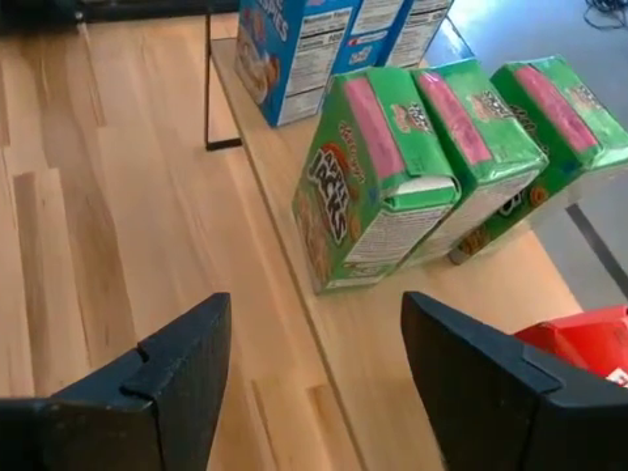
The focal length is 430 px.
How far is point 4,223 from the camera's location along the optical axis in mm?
394

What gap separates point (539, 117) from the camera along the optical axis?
8.91 inches

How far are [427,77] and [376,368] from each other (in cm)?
17.0

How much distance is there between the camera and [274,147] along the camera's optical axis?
1.070ft

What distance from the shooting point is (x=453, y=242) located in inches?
10.65

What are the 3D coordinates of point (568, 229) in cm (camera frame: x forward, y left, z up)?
(173.2, -99.3, 2.3)

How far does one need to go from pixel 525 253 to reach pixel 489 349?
11.52 inches

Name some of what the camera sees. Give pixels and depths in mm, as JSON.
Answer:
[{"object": "green boxes", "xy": [445, 170], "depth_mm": 182}]

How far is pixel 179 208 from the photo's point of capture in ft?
1.464

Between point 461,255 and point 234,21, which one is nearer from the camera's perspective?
point 461,255

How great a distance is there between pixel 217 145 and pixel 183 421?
45.5cm

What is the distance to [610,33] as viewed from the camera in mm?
2468

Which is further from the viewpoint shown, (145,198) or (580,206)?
(580,206)

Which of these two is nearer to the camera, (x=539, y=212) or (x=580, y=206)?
(x=539, y=212)

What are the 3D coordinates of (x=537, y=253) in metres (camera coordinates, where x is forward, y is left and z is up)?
(0.338, -0.171, -0.014)

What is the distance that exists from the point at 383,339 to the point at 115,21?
0.545 m

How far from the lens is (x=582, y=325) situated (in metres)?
0.169

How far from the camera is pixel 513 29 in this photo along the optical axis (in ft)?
7.489
